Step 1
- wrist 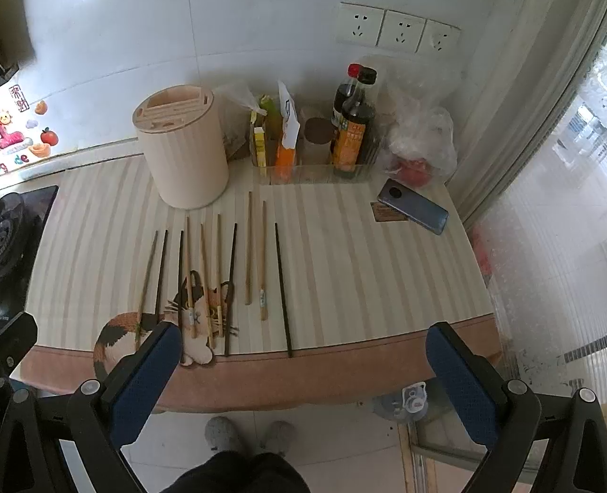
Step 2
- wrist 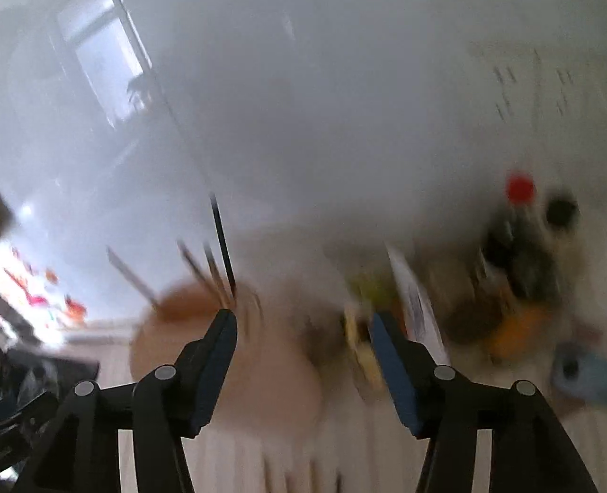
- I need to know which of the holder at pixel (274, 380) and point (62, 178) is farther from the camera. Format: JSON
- {"value": "point (62, 178)"}
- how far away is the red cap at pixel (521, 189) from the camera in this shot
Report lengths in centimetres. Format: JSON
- {"value_cm": 22.2}
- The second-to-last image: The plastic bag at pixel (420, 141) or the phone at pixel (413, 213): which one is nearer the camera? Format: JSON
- {"value": "plastic bag"}
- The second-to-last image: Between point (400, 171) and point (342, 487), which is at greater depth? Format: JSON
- {"value": "point (342, 487)"}
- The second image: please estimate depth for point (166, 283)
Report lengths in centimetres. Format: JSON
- {"value_cm": 38.9}
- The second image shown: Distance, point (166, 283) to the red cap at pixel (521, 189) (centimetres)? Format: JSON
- {"value_cm": 45.9}
